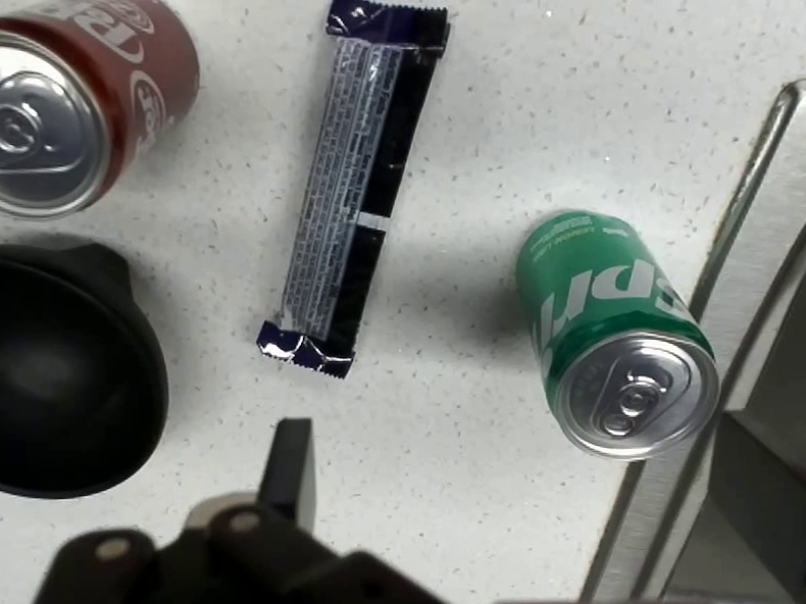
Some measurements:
[request] With the gripper opened to 0.1 metres, will the Sprite can at (603,307) fit between the fingers? (yes/no)
[reply] yes
[request] Guess how far the Sprite can at (603,307) is from the lens.
[reply] 0.247 metres
